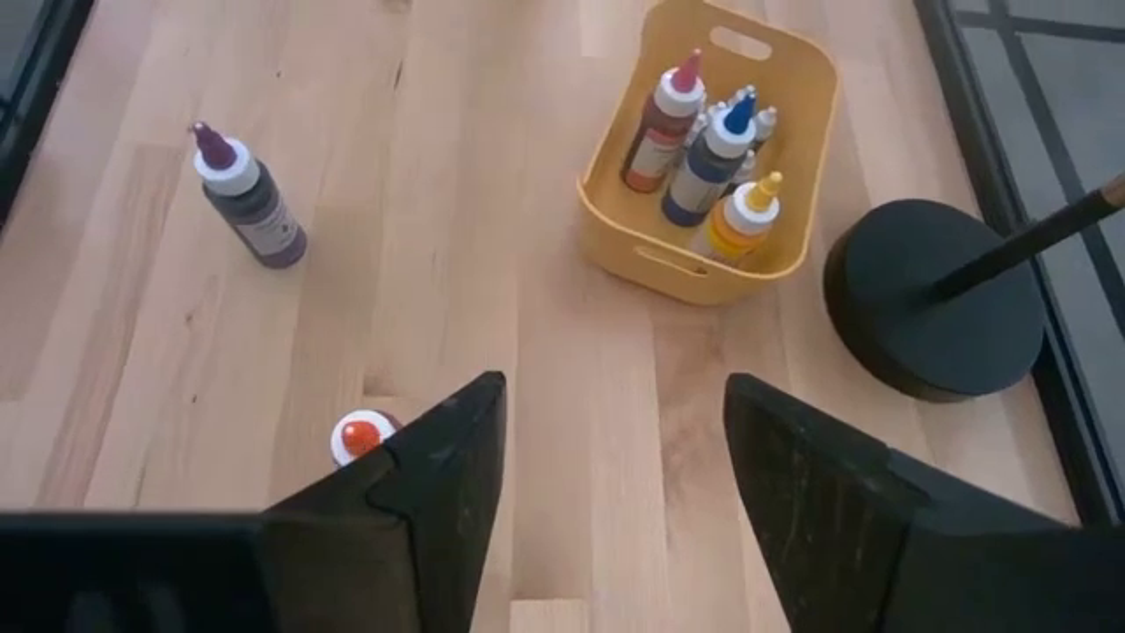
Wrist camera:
**Is the blue-capped bottle at pixel (716, 155) less broad than 1.9 cm? Yes or no?**
No

**In camera terms, the target is the yellow tray at pixel (635, 243): what left/right, up/down and forward/back move should the yellow-topped bottle at pixel (732, 234) make to get there? Give it in centimeters. Round it.**
Left by 6 cm; down by 0 cm; forward by 1 cm

